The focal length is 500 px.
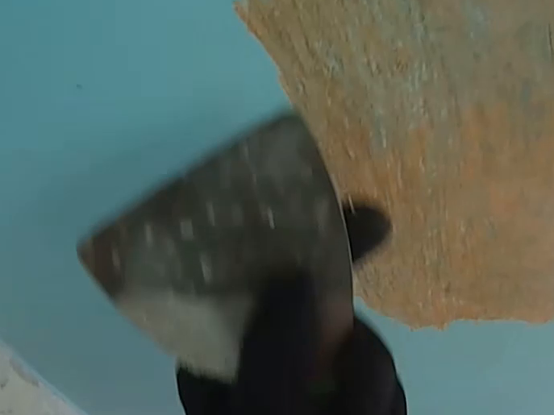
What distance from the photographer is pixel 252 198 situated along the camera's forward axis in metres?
0.182

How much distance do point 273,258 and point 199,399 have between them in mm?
66

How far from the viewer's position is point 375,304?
0.293 m

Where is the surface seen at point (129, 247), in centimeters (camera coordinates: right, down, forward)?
(-5.6, 1.4, 18.3)

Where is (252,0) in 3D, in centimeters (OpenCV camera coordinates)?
(-1.0, -7.9, 17.6)

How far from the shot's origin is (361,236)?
186 millimetres

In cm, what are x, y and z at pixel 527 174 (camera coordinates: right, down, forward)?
(12.2, -2.0, 22.3)

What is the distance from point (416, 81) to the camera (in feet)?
0.640

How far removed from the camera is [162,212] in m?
0.182

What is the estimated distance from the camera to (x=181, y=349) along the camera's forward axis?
18.8cm

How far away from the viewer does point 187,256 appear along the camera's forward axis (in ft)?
0.604

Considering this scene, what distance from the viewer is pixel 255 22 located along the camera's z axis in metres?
0.181

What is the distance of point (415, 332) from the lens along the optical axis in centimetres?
31.7
